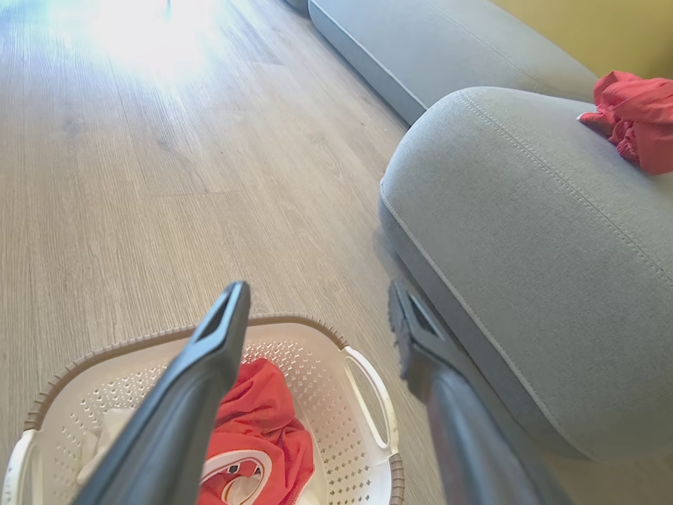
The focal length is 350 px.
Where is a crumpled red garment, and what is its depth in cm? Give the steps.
Pixel: (647, 118)
Opposite edges: (625, 158), (665, 78)
Span in pixels = √((665 - 625)² + (158 - 78)²) = 89 px
True span ≈ 11.0 cm
Distance from the camera = focal length × true span / span in pixels = 350 × 11.0 / 89 = 43.3 cm
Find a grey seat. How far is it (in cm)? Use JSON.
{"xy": [561, 272], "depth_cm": 43.0}
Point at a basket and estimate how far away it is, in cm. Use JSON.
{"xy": [113, 353], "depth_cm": 30.9}
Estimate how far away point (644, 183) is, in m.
0.439
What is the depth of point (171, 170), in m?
0.707
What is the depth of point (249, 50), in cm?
119.4
